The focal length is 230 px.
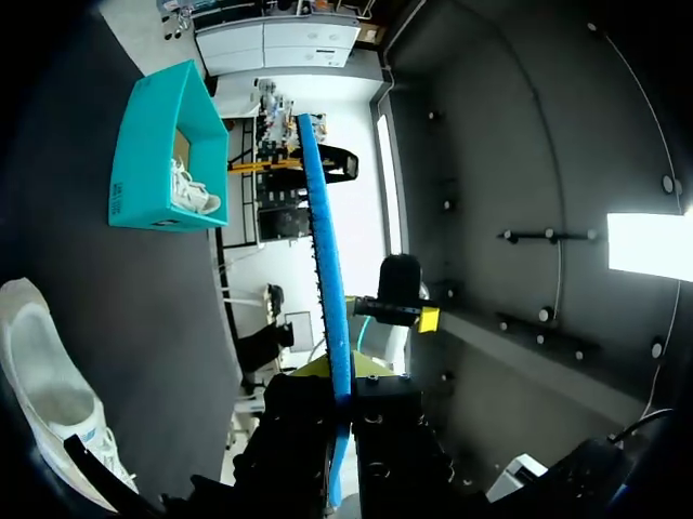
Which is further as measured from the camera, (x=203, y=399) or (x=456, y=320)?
(x=456, y=320)

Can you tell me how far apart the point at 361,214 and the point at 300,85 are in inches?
86.46

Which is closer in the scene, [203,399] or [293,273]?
[203,399]

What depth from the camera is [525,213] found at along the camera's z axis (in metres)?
1.76

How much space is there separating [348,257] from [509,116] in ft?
9.44

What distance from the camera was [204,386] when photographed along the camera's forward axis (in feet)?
1.64

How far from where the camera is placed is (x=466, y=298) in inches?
112.64

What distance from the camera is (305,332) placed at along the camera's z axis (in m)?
3.15

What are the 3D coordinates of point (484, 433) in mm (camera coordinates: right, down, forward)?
(2104, 2529, 2252)

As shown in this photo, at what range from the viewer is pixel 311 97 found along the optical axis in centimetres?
288.5

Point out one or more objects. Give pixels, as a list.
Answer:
- insole [326, 271]
- shoe [49, 401]

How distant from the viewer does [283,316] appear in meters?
3.11

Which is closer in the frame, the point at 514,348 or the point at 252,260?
the point at 514,348

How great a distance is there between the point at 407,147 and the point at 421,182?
0.57 meters

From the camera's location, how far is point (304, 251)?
3.15 meters

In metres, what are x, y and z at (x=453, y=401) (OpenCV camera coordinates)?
(1.863, 2.348, 3.104)

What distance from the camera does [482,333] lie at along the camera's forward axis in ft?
7.17

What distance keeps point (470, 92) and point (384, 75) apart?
134.2cm
